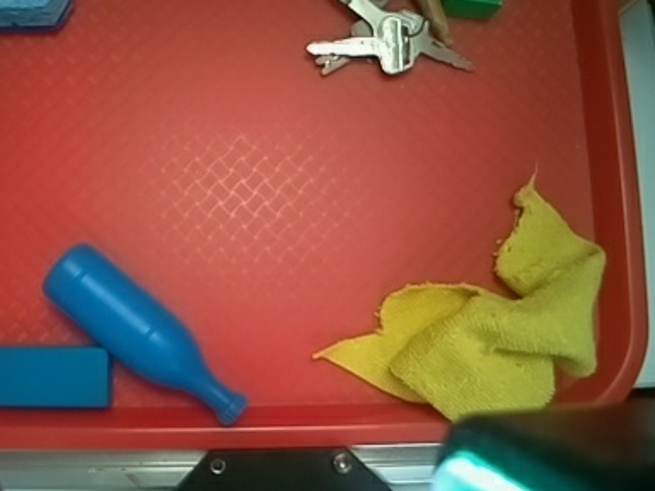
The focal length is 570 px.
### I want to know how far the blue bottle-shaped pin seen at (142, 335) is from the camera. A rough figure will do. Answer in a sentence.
Its depth is about 25 cm.

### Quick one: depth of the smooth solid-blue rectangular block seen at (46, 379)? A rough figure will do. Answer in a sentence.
Its depth is about 25 cm.

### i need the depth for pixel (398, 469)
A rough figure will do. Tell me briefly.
Close to 28 cm.

